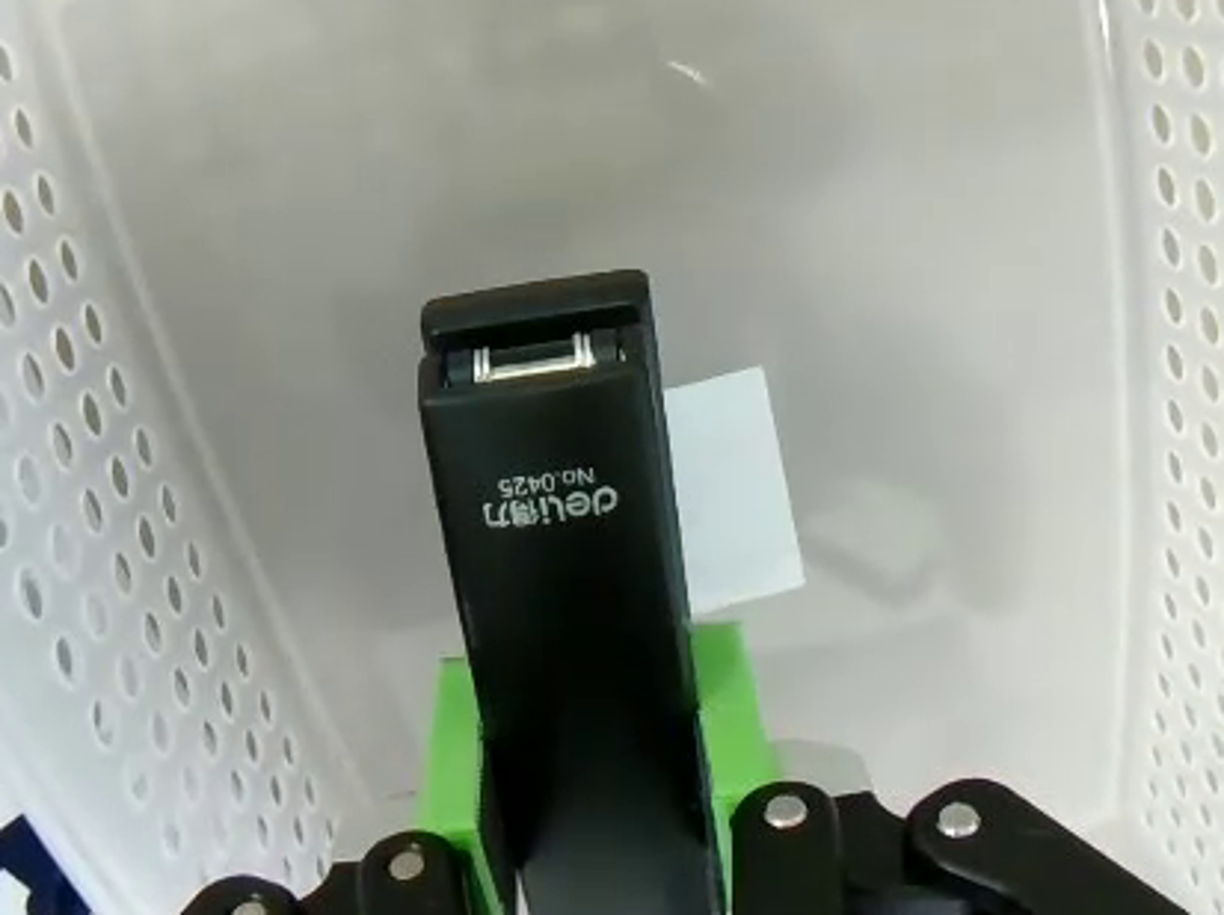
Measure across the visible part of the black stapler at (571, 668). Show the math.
Real span ~ 2.7 cm
Edges: (474, 681), (692, 654)
Span in the image = sqrt((692 - 474)**2 + (681 - 654)**2) = 220 px
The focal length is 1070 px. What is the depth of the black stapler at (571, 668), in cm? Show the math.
Depth = focal length * real span / span in the image = 1070 * 2.7 / 220 = 13.1 cm
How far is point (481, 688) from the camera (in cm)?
13.2
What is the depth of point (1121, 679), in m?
0.217
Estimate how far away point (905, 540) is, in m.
0.216
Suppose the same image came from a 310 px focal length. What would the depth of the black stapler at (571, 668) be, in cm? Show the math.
Depth = focal length * real span / span in the image = 310 * 2.7 / 220 = 3.8 cm
